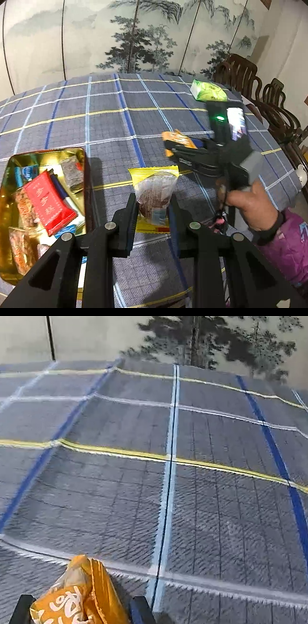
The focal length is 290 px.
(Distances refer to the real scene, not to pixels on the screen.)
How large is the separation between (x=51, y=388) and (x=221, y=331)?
0.73 m

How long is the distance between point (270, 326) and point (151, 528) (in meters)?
0.96

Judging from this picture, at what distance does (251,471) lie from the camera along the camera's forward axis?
238 millimetres

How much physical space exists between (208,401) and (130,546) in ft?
0.79

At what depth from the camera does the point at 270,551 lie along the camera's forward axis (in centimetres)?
17.1

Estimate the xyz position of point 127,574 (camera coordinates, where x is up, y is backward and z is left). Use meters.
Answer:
(-0.056, -0.147, 0.013)

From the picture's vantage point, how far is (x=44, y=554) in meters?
0.15

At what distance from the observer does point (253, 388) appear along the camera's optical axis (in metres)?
0.42

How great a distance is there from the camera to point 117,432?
0.27 m

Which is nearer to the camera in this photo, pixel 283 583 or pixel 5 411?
pixel 283 583

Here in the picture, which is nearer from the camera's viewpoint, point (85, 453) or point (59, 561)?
point (59, 561)

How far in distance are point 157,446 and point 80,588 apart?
6.84 inches

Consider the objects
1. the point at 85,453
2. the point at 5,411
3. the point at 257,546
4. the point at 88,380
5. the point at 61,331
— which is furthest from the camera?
the point at 61,331

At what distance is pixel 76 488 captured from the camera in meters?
0.20

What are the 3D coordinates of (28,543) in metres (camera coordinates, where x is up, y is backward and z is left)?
(-0.043, -0.156, 0.075)

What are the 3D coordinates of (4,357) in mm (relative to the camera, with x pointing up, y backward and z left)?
(480, -974, 551)

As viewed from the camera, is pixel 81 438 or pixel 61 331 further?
pixel 61 331

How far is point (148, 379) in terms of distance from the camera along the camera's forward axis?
15.76 inches

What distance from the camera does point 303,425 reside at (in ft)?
1.11

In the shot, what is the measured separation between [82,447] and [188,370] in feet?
0.92

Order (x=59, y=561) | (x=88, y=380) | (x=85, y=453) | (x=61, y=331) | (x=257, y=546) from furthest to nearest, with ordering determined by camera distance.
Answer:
(x=61, y=331) > (x=88, y=380) > (x=85, y=453) > (x=257, y=546) > (x=59, y=561)

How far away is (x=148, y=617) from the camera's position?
94 millimetres

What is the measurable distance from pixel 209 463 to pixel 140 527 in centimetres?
9.3
